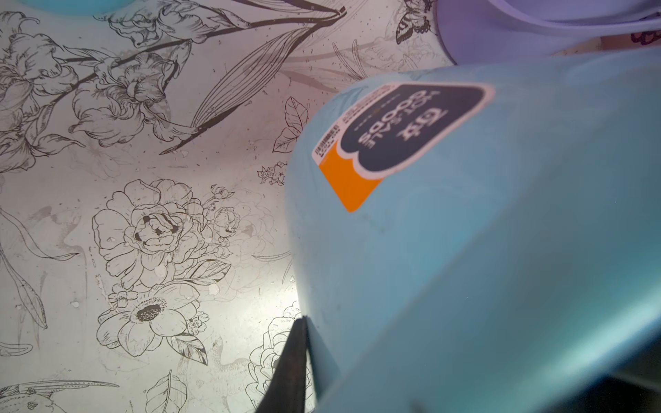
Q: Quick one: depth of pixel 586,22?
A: 20.5 cm
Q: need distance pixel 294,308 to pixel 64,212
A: 25.2 cm
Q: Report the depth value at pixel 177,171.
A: 25.0 cm
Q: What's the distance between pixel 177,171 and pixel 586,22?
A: 41.0 cm
